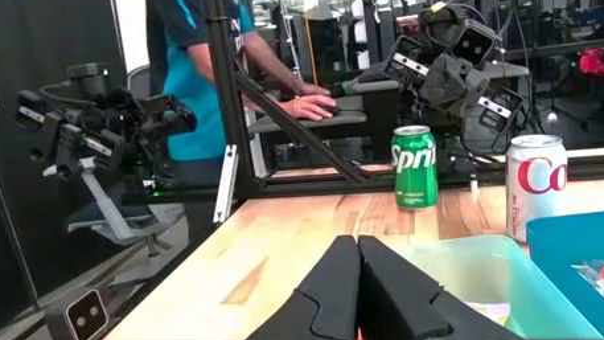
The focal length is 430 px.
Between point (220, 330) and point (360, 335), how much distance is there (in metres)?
0.375

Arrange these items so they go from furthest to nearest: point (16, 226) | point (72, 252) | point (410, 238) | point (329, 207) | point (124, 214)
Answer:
point (72, 252) → point (16, 226) → point (124, 214) → point (329, 207) → point (410, 238)

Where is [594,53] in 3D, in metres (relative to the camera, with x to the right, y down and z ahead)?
(1.765, -0.703, 2.517)

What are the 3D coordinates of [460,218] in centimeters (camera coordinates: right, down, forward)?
(22.7, 7.0, 60.2)

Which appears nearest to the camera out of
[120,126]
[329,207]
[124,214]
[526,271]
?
[526,271]

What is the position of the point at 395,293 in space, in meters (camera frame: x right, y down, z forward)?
(0.016, 0.021, 0.072)

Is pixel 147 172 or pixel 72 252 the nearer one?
pixel 147 172

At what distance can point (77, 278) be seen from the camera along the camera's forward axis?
2.392 metres

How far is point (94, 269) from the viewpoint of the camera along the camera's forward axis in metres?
2.484

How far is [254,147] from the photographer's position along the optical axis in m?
0.863

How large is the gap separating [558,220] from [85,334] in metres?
0.506

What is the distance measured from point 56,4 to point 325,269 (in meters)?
2.603

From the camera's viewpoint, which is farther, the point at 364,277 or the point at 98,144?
the point at 98,144

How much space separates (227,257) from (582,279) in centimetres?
42.3

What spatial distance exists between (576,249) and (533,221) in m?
0.054

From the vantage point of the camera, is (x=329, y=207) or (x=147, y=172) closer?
(x=329, y=207)

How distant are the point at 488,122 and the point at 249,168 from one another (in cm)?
43.3

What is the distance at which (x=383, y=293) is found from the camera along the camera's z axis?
2.96 inches

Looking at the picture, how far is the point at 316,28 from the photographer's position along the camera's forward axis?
142.77 inches

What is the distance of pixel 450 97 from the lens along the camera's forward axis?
524mm

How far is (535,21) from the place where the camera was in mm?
3277

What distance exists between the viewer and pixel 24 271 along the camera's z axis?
214.0cm

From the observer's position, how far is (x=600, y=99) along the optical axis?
3.195m
